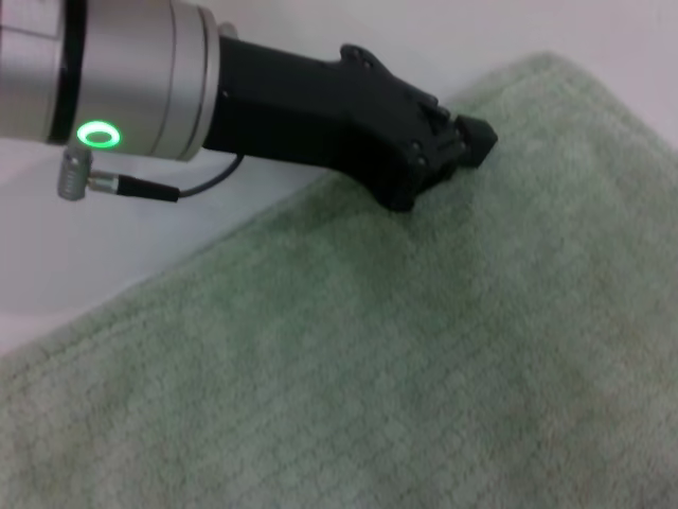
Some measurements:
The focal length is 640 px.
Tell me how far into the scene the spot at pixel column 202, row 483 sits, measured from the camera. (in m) 0.253 meters.
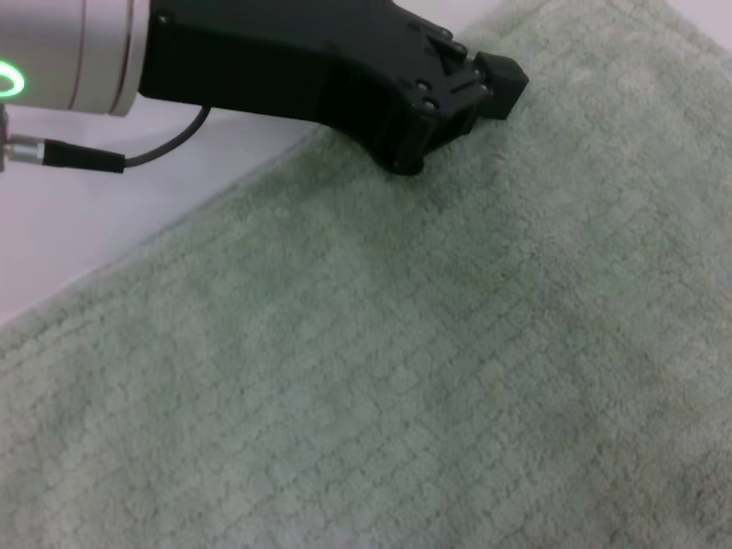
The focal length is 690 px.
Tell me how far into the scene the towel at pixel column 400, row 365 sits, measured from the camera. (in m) 0.231 meters.
